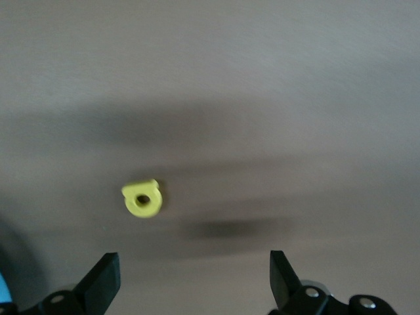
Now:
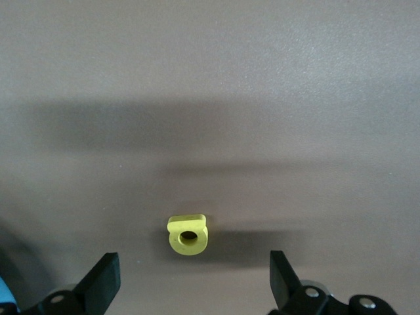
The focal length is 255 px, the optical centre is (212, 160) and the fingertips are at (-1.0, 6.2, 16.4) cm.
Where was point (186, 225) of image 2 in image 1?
[139, 189]
